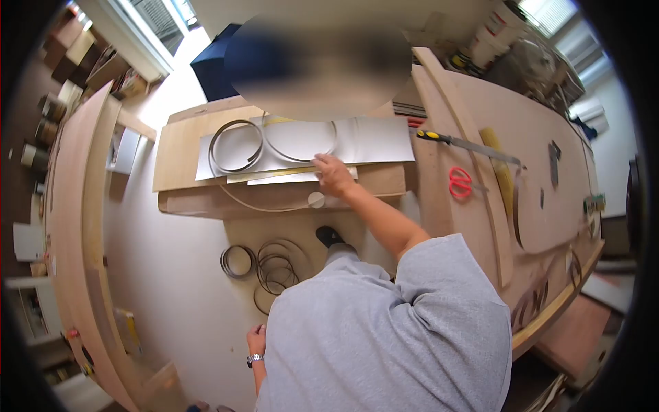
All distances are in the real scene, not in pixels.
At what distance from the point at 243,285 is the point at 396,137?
1266 mm

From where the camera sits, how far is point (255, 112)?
694 millimetres

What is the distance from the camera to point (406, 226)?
0.374 metres

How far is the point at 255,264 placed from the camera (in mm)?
1296

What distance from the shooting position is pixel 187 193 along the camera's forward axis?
2.202 ft

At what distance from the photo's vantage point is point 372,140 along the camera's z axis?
2.286 feet

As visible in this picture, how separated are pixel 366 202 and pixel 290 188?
0.982ft

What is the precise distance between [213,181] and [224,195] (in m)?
0.085

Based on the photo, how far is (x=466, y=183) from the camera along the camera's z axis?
54.3 centimetres

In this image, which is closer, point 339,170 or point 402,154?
point 339,170

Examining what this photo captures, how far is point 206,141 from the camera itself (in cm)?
62.2

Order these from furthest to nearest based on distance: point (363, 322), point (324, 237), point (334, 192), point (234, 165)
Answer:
point (324, 237) → point (234, 165) → point (334, 192) → point (363, 322)

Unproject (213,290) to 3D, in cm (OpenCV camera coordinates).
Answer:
(-80.2, 61.1, 132.5)

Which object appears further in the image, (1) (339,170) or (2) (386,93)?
(2) (386,93)

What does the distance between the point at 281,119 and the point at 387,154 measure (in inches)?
15.35

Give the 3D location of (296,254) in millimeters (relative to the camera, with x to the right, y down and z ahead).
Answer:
(-160, 290, 1302)

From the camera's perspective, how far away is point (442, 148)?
0.557 m

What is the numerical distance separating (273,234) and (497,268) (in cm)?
121.1

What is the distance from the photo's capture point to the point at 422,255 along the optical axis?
0.299 m

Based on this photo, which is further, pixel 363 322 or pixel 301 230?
pixel 301 230

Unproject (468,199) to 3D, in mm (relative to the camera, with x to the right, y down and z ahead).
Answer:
(450, -26, 537)

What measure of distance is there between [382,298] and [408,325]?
11.2 cm

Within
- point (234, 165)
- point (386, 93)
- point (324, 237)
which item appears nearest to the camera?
point (234, 165)
